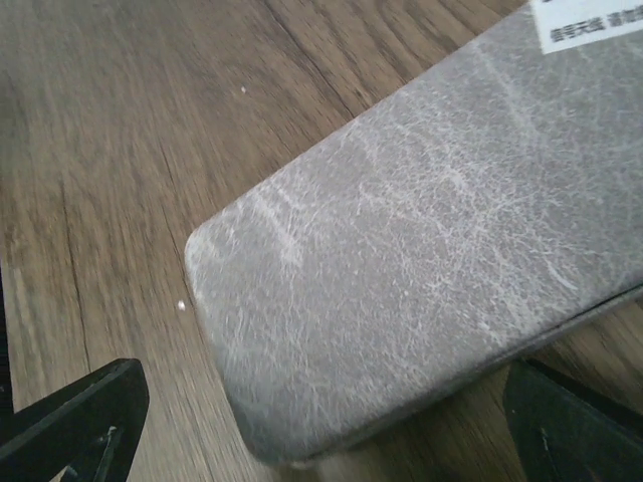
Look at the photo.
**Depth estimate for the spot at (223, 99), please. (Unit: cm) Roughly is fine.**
17

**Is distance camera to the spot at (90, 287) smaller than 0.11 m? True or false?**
false

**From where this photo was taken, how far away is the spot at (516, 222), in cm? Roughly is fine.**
8

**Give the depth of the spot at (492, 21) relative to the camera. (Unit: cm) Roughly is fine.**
13

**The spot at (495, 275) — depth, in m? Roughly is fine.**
0.08

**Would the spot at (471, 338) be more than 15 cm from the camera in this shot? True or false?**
false

